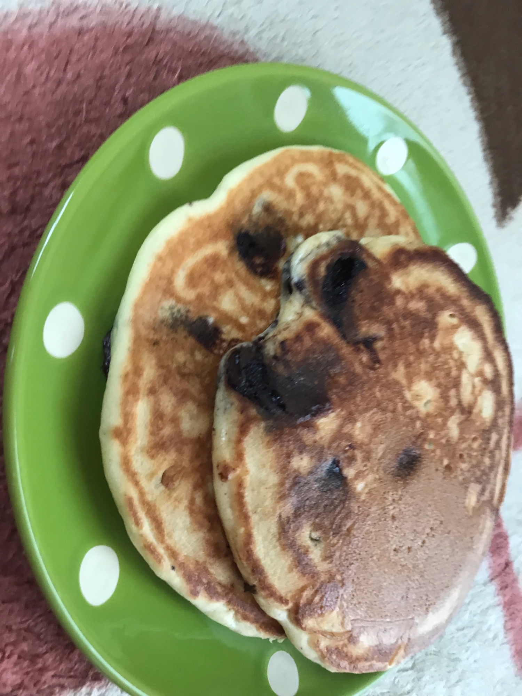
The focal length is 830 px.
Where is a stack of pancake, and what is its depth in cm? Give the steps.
Position in the image: (309, 410)
Edges: (259, 160), (359, 669)
Span in the image = sqrt((359 - 259)^2 + (669 - 160)^2) = 519 px
Real span: about 16.5 cm
Depth = focal length * real span / span in the image = 830 * 16.5 / 519 = 26.4 cm
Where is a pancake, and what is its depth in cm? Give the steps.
Position in the image: (187, 349)
Edges: (145, 558), (277, 151)
Span in the image = sqrt((277 - 145)^2 + (558 - 151)^2) = 428 px
Real span: about 13.5 cm
Depth = focal length * real span / span in the image = 830 * 13.5 / 428 = 26.2 cm
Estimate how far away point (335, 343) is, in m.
0.258
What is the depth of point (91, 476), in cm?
25.1
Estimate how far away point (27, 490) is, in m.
0.233
